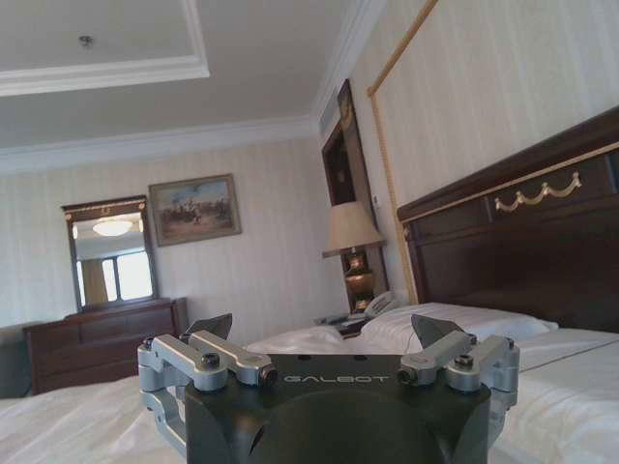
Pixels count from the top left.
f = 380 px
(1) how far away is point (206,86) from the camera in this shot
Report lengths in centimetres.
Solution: I'd estimate 293.8 centimetres.
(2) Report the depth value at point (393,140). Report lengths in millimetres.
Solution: Looks like 2163 millimetres.
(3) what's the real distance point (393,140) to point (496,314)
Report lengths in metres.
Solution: I'd say 1.209 metres.
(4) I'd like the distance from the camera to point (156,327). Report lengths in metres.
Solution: 2.995 metres or so.
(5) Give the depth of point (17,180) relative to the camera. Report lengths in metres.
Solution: I'd say 3.390 metres.
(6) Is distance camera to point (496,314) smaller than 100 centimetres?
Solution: No.
